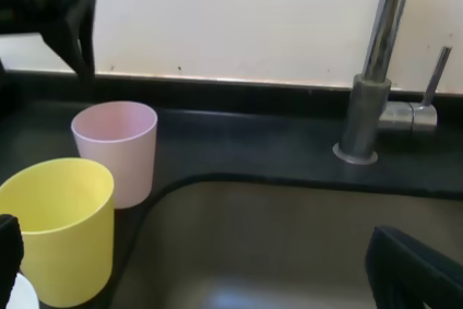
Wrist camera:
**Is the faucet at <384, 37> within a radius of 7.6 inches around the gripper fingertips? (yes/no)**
No.

